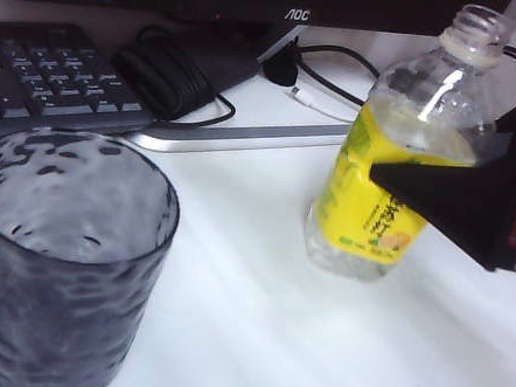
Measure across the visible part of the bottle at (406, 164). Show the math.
Real span ~ 17.1 cm
Edges: (347, 275), (490, 10)
Span in the image = sqrt((490 - 347)**2 + (275 - 10)**2) = 301 px
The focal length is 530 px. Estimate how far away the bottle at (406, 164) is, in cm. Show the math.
Distance from the camera = focal length * real span / span in the image = 530 * 17.1 / 301 = 30.1 cm
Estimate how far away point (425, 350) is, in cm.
33.8
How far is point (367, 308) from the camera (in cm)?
34.8
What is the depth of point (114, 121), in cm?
37.0
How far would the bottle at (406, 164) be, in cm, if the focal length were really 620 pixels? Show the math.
Distance from the camera = focal length * real span / span in the image = 620 * 17.1 / 301 = 35.2 cm
